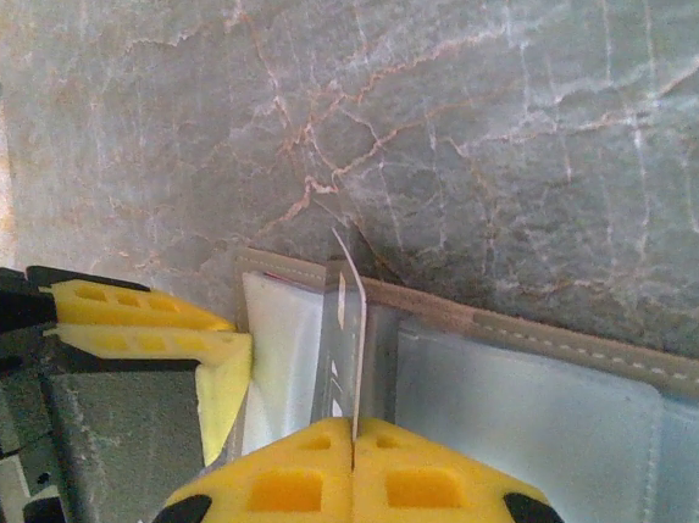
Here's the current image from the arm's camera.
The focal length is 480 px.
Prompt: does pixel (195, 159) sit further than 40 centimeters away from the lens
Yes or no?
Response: no

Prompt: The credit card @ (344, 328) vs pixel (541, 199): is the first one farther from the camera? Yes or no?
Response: yes

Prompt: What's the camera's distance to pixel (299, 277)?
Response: That's 15.1 centimeters.

